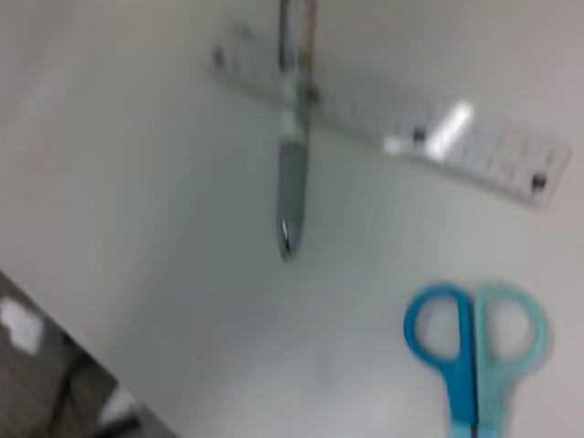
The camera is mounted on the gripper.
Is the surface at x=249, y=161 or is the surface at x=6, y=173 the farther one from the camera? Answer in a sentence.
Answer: Of the two, the surface at x=249, y=161 and the surface at x=6, y=173, the farther is the surface at x=6, y=173.
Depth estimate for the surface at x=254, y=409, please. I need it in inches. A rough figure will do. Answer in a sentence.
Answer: In camera coordinates, the surface at x=254, y=409 has a depth of 10 inches.
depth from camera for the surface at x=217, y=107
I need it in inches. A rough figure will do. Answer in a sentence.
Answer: In camera coordinates, the surface at x=217, y=107 has a depth of 10 inches.
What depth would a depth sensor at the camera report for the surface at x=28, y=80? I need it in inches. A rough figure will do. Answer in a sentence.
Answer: The surface at x=28, y=80 lies at roughly 12 inches from the camera.
